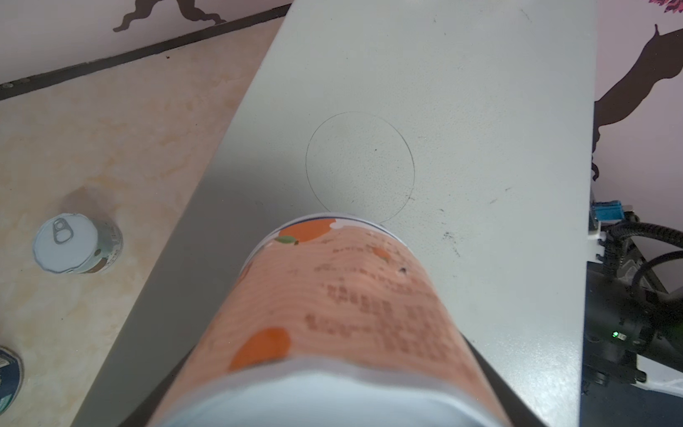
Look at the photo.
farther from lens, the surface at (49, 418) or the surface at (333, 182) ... The surface at (49, 418).
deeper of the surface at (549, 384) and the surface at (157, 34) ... The surface at (157, 34).
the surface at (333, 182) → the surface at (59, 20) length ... 578 mm.
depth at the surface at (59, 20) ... 396 mm.
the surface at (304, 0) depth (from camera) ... 160 mm.
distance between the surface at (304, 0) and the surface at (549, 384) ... 234 mm.
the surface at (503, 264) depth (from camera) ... 157 mm.
